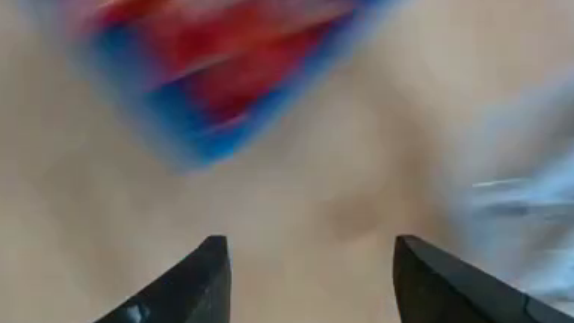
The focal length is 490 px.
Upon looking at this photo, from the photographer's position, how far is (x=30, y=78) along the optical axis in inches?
10.13

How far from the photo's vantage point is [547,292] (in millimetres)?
219

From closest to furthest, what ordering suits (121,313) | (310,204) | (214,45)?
(121,313) < (214,45) < (310,204)

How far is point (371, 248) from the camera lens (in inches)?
9.28

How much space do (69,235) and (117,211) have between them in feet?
0.09

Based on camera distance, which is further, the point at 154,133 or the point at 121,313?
the point at 154,133

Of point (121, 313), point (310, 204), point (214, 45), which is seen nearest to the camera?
point (121, 313)

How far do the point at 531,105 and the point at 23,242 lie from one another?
0.27m

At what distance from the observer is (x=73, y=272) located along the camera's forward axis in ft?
0.79

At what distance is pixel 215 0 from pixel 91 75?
0.09m

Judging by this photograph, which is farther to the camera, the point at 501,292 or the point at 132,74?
the point at 132,74

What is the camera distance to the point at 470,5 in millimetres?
252

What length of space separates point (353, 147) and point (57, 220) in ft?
0.51

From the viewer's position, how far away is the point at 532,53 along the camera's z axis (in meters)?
0.25

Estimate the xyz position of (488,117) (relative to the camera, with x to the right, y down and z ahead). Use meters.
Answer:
(0.099, -0.022, 0.243)

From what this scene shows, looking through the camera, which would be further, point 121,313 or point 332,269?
point 332,269

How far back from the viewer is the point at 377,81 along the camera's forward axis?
24.8cm

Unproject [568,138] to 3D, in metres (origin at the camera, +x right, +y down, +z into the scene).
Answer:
(0.135, -0.011, 0.235)

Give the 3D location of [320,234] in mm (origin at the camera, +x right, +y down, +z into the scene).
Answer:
(16, 35, 238)

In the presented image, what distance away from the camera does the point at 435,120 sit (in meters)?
0.24

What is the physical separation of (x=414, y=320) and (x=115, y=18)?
0.20 meters

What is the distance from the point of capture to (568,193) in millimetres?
228

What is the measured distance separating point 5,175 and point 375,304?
200mm
